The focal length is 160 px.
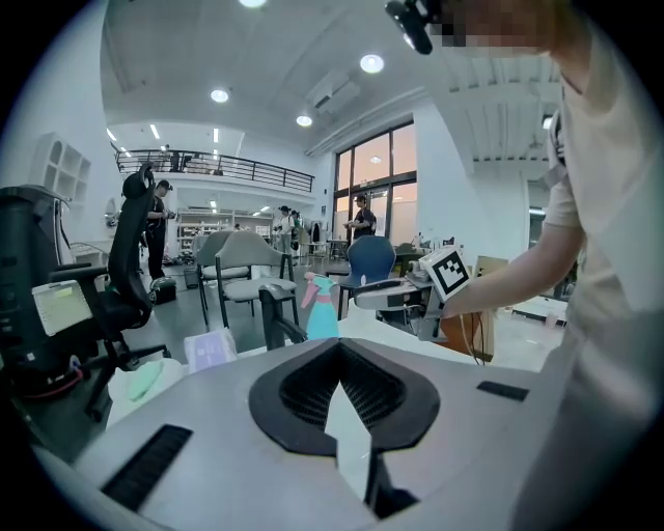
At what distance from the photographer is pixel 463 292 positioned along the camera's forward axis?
0.714 feet

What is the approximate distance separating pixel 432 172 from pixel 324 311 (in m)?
4.094

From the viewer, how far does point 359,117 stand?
3755 mm

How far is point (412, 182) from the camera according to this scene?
3.654 meters

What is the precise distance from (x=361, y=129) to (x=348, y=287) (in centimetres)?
555.7

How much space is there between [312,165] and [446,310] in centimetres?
762.7

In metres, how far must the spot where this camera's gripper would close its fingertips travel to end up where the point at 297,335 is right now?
0.142

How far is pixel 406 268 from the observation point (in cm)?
136.8

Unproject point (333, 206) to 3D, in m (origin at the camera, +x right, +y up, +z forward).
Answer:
(-0.043, 2.230, 6.012)

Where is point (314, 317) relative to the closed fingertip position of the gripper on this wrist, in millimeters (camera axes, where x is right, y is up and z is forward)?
(-53, -72, 237)

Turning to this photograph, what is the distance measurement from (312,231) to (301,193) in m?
1.655

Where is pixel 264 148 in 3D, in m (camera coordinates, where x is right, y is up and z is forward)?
(-2.727, 4.432, 4.995)

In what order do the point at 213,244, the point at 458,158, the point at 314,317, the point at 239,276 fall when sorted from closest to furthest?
the point at 314,317, the point at 213,244, the point at 239,276, the point at 458,158

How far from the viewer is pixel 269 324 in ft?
0.878

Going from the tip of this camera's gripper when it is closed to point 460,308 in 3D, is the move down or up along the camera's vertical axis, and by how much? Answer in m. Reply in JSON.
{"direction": "down", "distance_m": 0.024}

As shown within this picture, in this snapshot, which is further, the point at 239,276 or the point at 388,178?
the point at 388,178

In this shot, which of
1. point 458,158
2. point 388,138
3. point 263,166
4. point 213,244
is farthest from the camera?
point 263,166

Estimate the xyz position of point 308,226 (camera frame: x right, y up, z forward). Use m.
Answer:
(-1.091, 1.541, 6.460)

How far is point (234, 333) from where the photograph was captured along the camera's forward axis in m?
1.079

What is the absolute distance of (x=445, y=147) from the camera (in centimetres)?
261.4

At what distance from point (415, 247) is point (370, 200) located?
2.474 m

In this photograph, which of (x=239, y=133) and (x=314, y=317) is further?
(x=239, y=133)

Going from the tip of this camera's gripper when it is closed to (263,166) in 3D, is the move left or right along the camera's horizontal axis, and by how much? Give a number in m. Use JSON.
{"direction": "left", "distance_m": 2.705}

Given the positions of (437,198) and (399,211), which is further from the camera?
(399,211)

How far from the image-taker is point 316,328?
34.4cm

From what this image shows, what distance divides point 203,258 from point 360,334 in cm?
124.7

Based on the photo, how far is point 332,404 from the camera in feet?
0.729
